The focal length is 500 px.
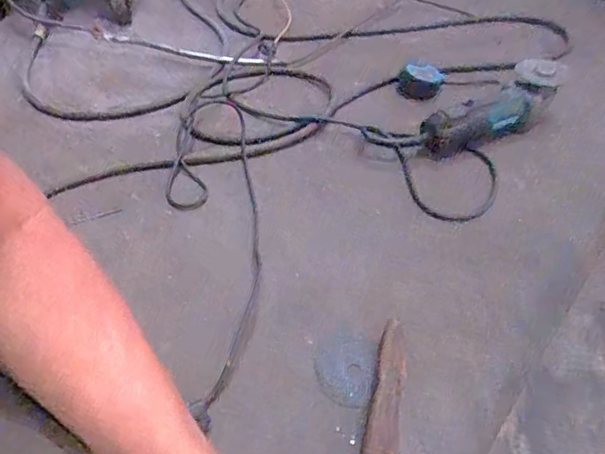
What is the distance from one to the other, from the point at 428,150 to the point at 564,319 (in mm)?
369

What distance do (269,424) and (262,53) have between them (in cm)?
84.5

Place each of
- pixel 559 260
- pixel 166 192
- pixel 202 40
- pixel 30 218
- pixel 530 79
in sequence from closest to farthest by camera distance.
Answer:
pixel 30 218 → pixel 559 260 → pixel 166 192 → pixel 530 79 → pixel 202 40

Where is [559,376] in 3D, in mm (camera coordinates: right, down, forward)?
(282, 165, 550)

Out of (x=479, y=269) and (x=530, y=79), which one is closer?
(x=479, y=269)

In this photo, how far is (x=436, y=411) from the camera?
1.746 feet

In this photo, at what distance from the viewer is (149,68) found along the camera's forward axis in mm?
1127

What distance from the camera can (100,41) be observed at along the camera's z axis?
1143 millimetres

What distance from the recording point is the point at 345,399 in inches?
21.55

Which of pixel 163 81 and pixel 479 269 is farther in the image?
pixel 163 81

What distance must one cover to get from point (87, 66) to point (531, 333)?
1079 mm

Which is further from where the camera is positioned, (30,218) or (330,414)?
(330,414)

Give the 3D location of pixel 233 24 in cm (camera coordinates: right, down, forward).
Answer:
(-17.6, -51.5, 127.5)

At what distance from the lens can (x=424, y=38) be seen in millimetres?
1252

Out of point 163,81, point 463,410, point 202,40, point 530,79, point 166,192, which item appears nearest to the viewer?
point 463,410

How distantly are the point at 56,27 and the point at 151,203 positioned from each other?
672 millimetres

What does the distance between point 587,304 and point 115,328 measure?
0.551m

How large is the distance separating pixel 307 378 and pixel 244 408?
0.255ft

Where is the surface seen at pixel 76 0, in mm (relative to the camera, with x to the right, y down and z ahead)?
(-534, -534, 1181)

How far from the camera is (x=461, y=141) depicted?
0.864 meters

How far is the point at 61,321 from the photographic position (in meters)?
0.295

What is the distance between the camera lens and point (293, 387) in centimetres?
55.6

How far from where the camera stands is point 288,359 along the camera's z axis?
582 mm
